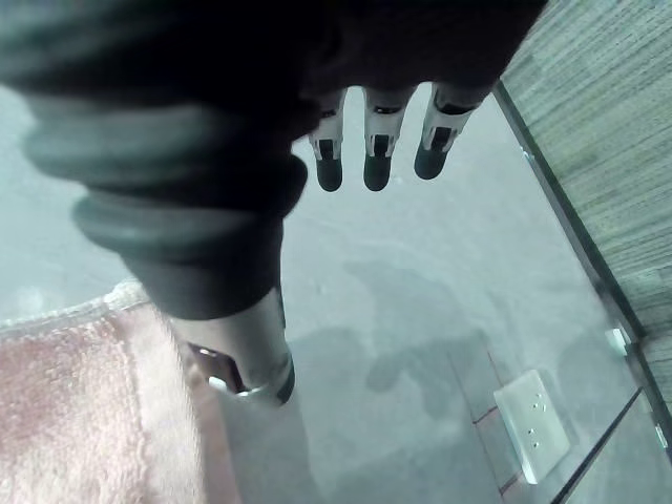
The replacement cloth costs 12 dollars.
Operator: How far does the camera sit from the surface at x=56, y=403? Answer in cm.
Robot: 15.2 centimeters
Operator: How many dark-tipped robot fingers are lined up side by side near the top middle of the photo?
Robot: There are three dark-tipped fingers side by side there.
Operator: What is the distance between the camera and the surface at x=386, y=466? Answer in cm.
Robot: 22.9 centimeters
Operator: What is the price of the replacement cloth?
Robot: 12 dollars.
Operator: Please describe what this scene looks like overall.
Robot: A robot hand with a black ribbed part and pale, dark-tipped fingers reaches over a light grey surface. A fluffy pink cloth lies at the lower left, and a white panel with small holes, like a power socket, is at the lower right. A streaky greenish-grey surface with a dark edge runs along the right side.
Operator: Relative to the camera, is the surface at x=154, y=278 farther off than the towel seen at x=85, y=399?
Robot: no
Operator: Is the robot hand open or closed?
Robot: The hand is open, with its fingers spread apart from the thumb-like digit.
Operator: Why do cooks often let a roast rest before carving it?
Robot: Resting helps the meat hold on to its juices when it is cut.
